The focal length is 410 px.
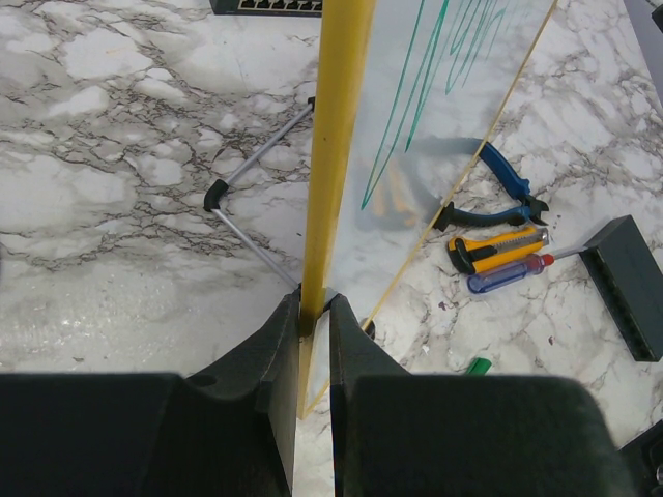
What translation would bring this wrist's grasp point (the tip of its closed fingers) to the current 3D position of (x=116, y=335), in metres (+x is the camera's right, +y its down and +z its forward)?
(-0.135, 0.035, 0.113)

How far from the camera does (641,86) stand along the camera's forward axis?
67.1cm

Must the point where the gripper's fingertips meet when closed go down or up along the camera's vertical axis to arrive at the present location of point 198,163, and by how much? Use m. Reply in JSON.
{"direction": "up", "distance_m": 0.088}

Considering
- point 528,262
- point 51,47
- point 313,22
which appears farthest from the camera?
point 528,262

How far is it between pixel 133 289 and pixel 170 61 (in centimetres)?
18.3

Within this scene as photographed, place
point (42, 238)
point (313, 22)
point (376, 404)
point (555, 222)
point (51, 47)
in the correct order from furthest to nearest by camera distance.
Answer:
point (555, 222), point (313, 22), point (51, 47), point (42, 238), point (376, 404)

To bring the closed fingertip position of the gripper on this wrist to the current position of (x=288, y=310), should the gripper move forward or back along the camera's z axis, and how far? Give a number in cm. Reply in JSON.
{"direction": "back", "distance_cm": 2.3}

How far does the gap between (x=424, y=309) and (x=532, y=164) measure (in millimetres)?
256

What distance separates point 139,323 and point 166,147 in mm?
131

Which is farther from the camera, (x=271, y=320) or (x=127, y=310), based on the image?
(x=127, y=310)

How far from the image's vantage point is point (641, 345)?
0.484 metres

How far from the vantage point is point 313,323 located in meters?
0.133

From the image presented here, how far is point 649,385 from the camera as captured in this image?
500 millimetres

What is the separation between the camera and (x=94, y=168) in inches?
10.98

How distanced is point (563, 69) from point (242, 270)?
1.806ft

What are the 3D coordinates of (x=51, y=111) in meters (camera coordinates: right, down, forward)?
(-0.194, -0.097, 0.275)

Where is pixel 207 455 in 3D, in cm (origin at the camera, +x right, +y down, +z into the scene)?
(-1.6, 2.6, 5.2)

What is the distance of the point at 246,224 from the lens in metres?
0.317

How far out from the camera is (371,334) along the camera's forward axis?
13.32 inches

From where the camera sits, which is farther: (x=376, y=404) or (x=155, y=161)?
(x=155, y=161)

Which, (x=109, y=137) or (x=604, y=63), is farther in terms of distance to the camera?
(x=604, y=63)

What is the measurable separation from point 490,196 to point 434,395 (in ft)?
1.486

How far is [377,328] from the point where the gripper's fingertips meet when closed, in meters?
0.210

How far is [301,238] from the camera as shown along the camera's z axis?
33.6 cm

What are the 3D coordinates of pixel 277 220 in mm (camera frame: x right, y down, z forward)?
(-47, -27, 330)

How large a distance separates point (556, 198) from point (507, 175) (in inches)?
3.92

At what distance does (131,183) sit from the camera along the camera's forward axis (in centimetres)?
28.7
